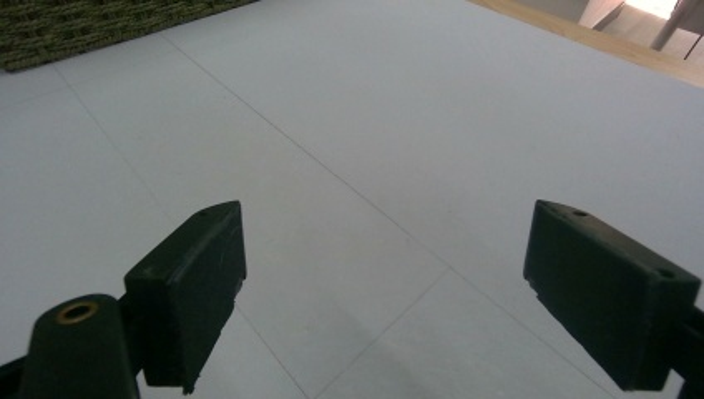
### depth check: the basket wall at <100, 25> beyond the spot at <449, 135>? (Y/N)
Y

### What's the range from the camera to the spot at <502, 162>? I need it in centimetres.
24.3 centimetres or so.

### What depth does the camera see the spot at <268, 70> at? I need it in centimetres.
Maybe 30.8 centimetres.

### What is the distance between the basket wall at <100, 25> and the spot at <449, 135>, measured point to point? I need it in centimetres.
I'd say 31.3 centimetres.

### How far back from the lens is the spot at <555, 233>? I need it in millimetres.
Its depth is about 89 millimetres.

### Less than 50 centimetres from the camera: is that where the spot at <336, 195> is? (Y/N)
Y

